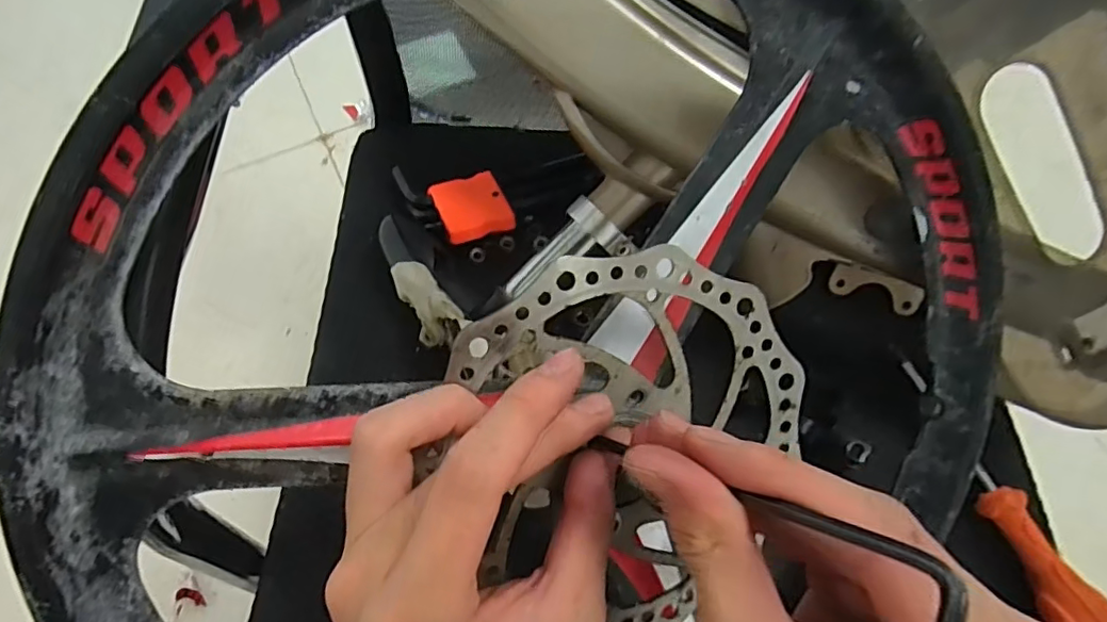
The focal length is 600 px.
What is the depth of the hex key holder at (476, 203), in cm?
43.9
